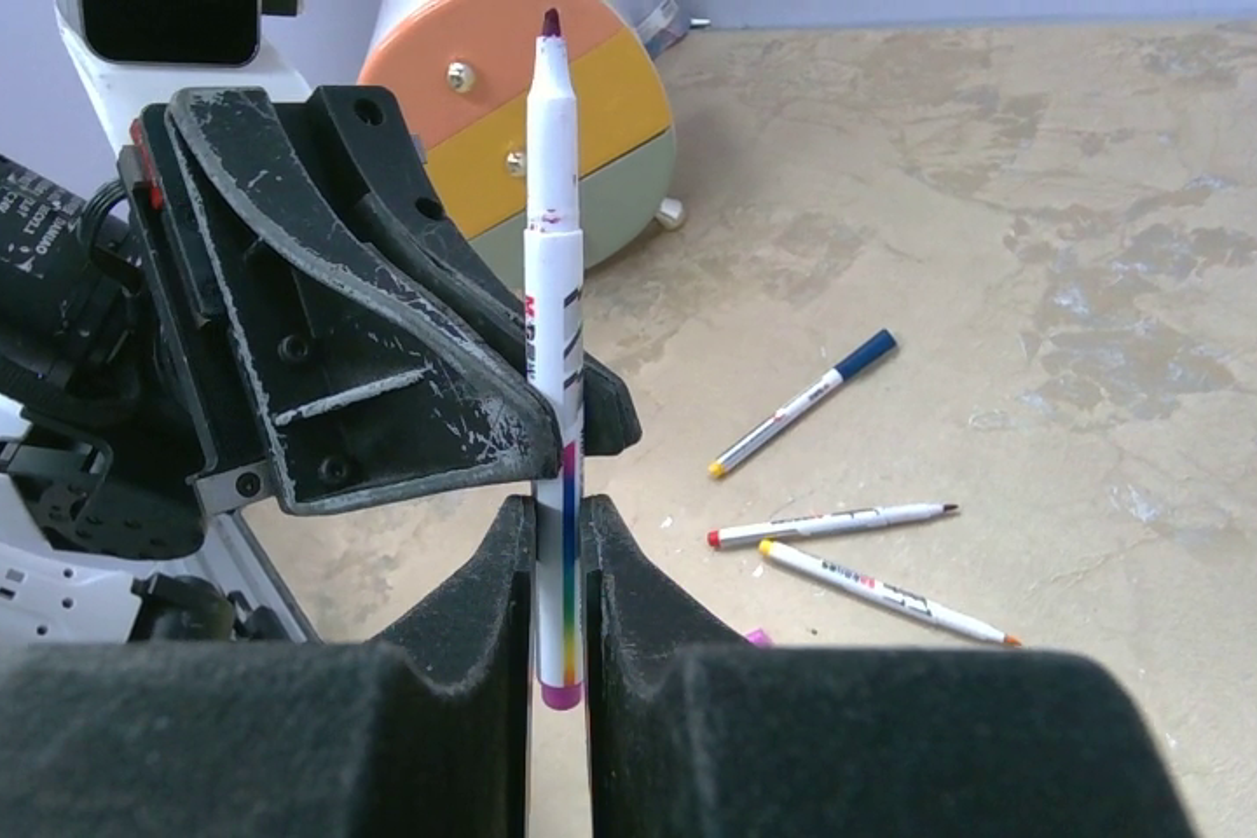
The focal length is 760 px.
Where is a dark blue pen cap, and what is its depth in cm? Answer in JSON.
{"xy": [879, 344], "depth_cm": 46.1}
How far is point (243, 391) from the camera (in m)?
0.184
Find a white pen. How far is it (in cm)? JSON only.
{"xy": [884, 515], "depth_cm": 40.3}
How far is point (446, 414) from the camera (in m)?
0.145
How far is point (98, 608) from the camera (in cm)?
42.2
